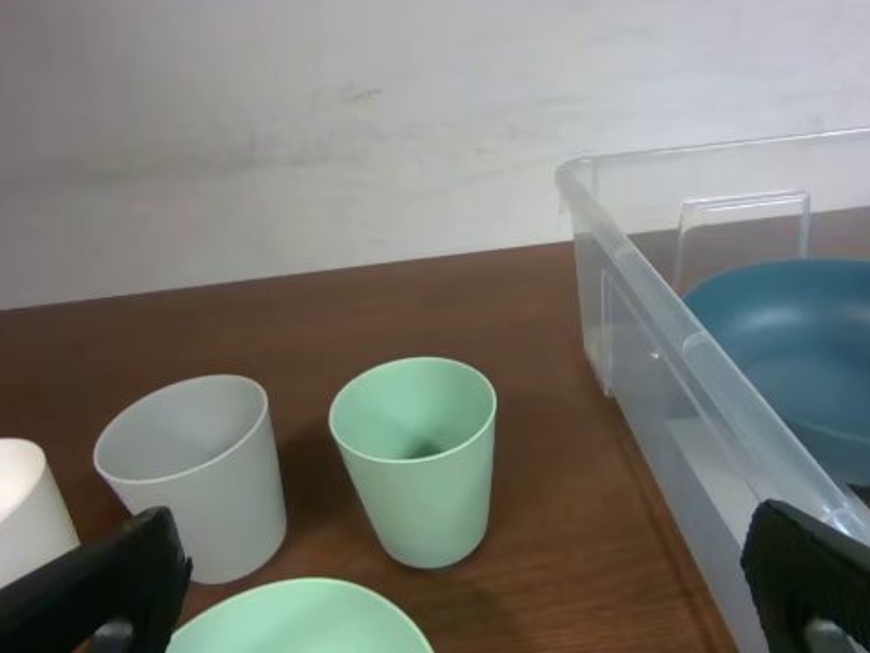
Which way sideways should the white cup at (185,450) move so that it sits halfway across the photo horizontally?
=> Right.
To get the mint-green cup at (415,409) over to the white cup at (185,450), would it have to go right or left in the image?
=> Left.
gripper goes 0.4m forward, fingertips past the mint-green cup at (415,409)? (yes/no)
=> Yes.
